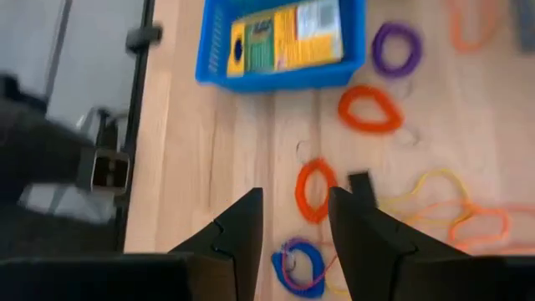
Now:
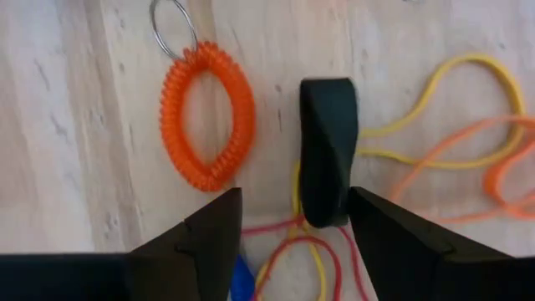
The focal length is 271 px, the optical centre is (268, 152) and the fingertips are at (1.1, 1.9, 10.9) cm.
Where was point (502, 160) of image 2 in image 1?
[457, 221]
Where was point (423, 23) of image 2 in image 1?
[417, 153]
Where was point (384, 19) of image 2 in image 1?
[398, 150]
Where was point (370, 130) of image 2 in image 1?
[387, 198]
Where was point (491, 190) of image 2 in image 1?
[451, 234]
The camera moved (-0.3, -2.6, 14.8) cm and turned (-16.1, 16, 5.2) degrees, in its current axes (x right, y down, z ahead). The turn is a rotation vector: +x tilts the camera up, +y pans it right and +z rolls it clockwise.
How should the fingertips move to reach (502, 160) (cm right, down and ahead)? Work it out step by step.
In image 1: (457, 221)
Lens distortion: small
Without the rotation = (457, 221) rotated by (16.1, -16, -5.2) degrees = (359, 128)
Shift in x = 359 - 502 = -143 px
Pixels from centre = 359 - 268 = 91 px
Depth = (focal length * move right - pixels from centre * move ahead) / shift = (271 * (-0.3) - 91 * 14.8) / (-143) = (-81.3 - 1346.8) / (-143) = -1428.1 / (-143) = 10.0 cm
Right of the camera ~ 8.8 cm
Down from the camera ~ 0.3 cm
From the fingertips = (right, down, depth) - fingertips = (8.8, 0.3, 10.0) - (1.1, 1.9, 10.9) = (7.7, -1.6, -0.9) cm
Would the fingertips close on that exact spot? no
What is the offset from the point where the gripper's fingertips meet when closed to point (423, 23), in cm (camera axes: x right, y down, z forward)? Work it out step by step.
In image 1: (417, 153)
Lens distortion: small
Without the rotation = (417, 153) rotated by (16.1, -16, -5.2) degrees = (330, 69)
Shift in x = 330 - 423 = -93 px
Pixels from centre = 330 - 268 = 62 px
Depth = (focal length * move right - pixels from centre * move ahead) / shift = (271 * (-0.3) - 62 * 14.8) / (-93) = (-81.3 - 917.6) / (-93) = -998.9 / (-93) = 10.7 cm
Right of the camera = (x - centre x) * depth / focal length = (423 - 268) * 10.7 / 271 = 6.1 cm
Down from the camera = (y - centre y) * depth / focal length = (23 - 152) * 10.7 / 271 = -5.1 cm
From the fingertips = (right, down, depth) - fingertips = (6.1, -5.1, 10.7) - (1.1, 1.9, 10.9) = (5.0, -7.0, -0.2) cm
Would the fingertips close on that exact spot? no
